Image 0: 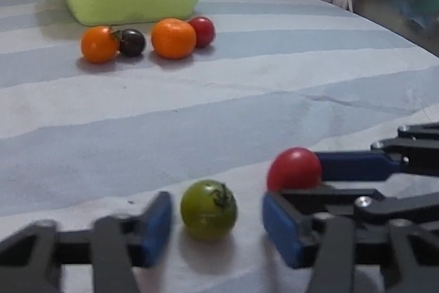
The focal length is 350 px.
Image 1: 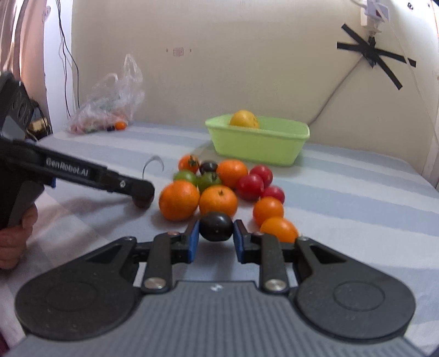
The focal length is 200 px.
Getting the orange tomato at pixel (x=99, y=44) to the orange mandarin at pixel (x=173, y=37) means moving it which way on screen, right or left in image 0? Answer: Right.
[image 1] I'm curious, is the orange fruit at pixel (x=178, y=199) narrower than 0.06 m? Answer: Yep.
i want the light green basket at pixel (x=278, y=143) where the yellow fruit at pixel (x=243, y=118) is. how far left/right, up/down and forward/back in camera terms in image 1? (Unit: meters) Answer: Left 0.036 m; up 0.067 m; forward 0.108 m.
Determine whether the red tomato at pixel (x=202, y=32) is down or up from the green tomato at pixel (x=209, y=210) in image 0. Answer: Up.
